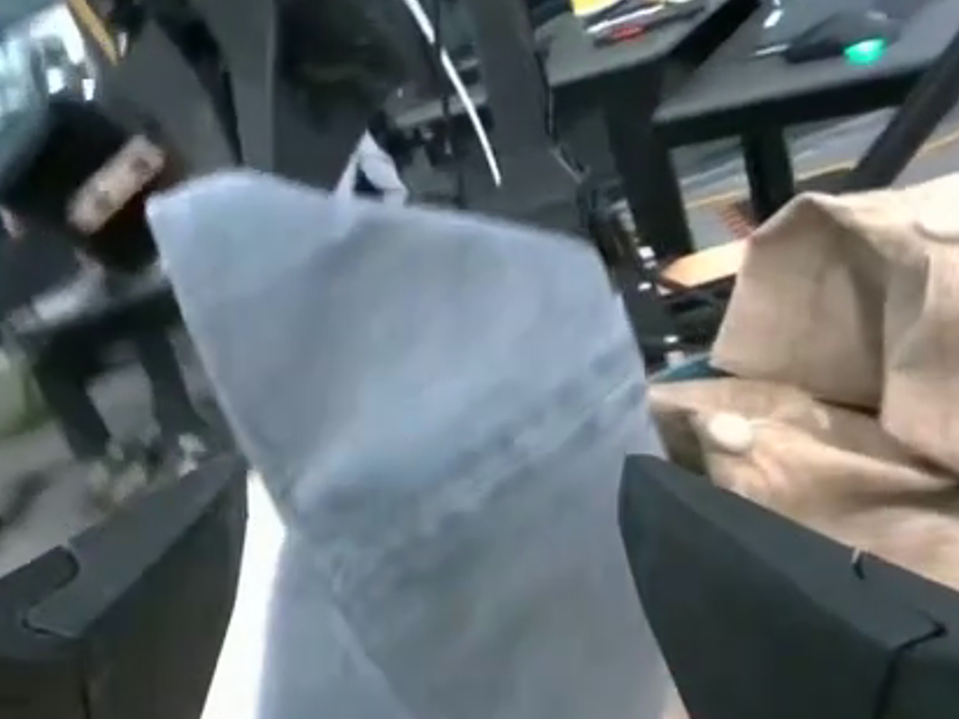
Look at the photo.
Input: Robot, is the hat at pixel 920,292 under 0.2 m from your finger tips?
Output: nope
